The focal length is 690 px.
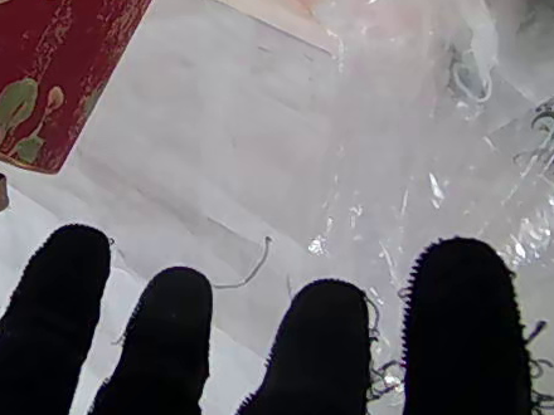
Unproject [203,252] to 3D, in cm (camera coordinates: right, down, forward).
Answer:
(-6.3, 3.8, 59.7)

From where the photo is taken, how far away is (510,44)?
21.7cm

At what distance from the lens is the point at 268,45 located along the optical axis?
0.610 meters

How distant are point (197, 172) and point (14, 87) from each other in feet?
0.957

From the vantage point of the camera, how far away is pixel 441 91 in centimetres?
23.4

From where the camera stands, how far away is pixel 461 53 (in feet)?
0.750

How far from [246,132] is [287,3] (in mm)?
135

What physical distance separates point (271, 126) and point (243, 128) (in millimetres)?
23

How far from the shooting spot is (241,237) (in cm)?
59.9

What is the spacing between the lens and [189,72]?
605 mm

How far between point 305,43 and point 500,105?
0.404 m

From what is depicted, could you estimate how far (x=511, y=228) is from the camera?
0.766ft

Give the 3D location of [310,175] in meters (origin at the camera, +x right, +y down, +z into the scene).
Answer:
(0.024, -0.028, 0.606)

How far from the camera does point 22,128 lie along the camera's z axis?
32.4 centimetres

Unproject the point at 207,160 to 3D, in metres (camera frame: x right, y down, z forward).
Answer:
(-0.061, -0.041, 0.601)

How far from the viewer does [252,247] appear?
0.599 meters

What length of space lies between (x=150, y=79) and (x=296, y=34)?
128 mm
